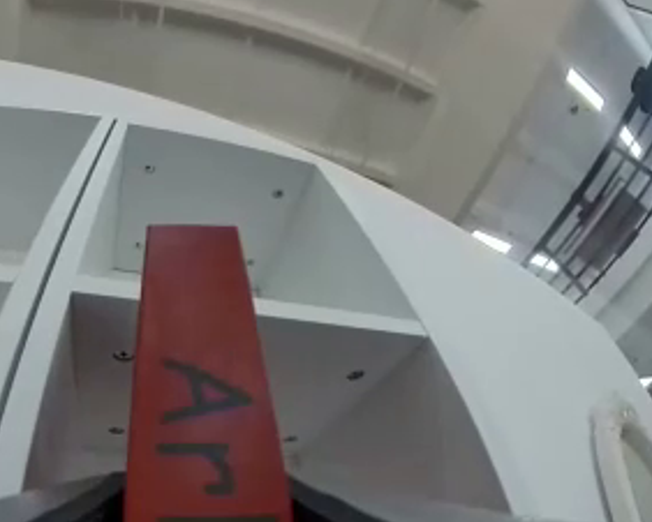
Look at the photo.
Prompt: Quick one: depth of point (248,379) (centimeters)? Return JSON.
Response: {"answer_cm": 10.6}

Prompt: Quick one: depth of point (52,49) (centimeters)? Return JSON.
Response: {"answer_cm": 298.4}

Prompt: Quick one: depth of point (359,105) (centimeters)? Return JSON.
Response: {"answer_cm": 475.6}

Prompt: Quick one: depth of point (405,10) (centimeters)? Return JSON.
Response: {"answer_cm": 402.1}

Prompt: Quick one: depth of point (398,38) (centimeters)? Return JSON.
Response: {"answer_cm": 420.8}

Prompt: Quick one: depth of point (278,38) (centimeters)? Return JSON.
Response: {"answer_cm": 389.5}

